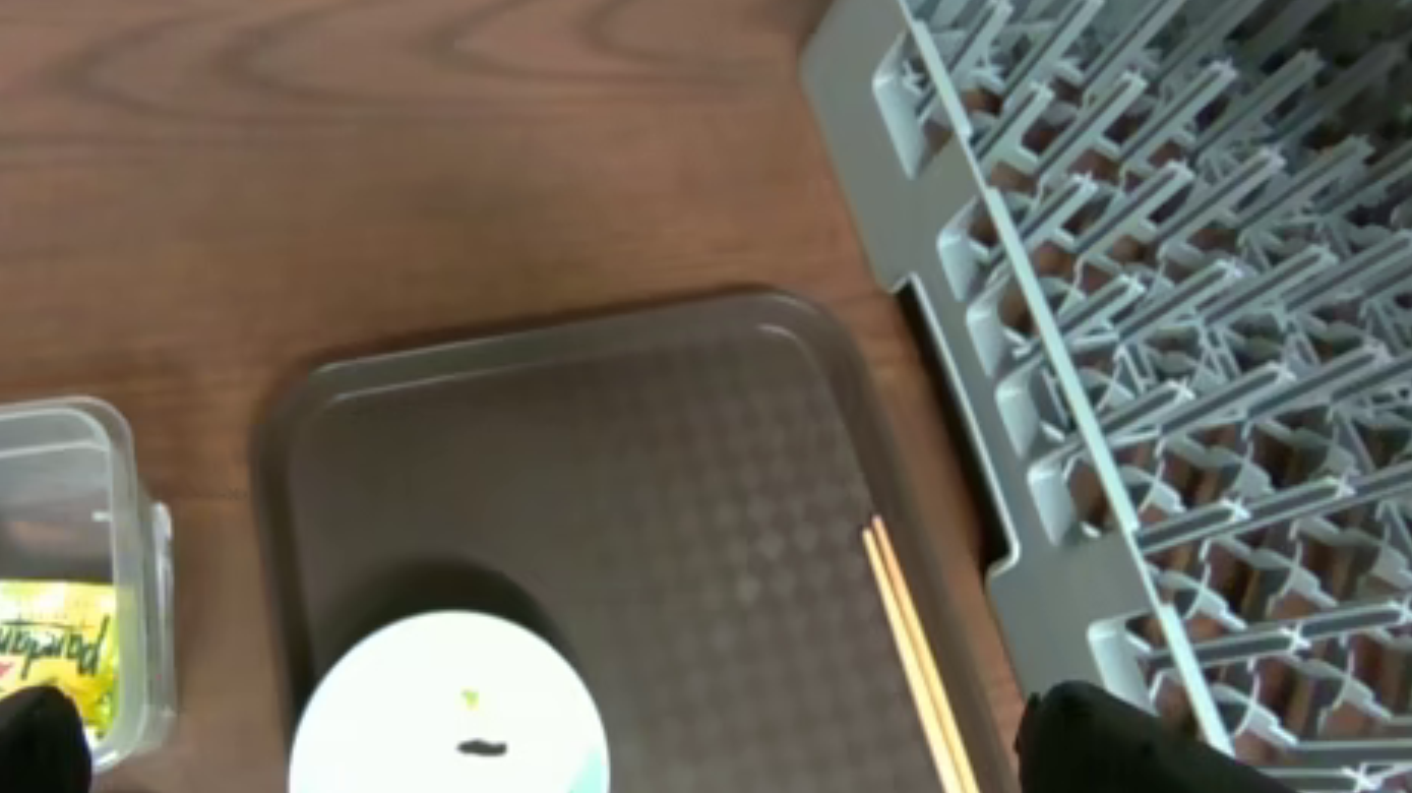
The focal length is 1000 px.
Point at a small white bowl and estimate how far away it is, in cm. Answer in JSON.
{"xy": [434, 651], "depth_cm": 40.5}
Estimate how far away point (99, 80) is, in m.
0.524
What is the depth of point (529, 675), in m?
0.404
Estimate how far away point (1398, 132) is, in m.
0.546
